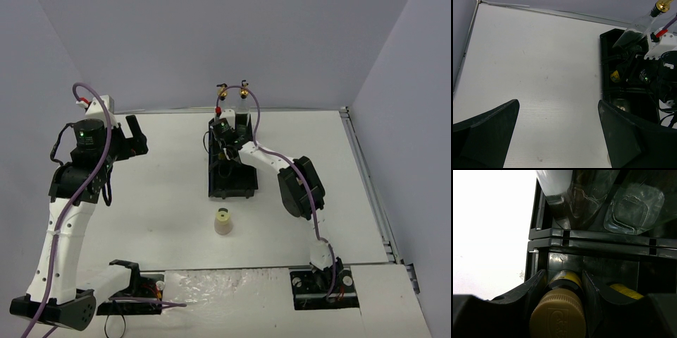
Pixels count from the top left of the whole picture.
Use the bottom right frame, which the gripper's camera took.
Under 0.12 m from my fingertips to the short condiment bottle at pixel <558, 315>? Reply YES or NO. YES
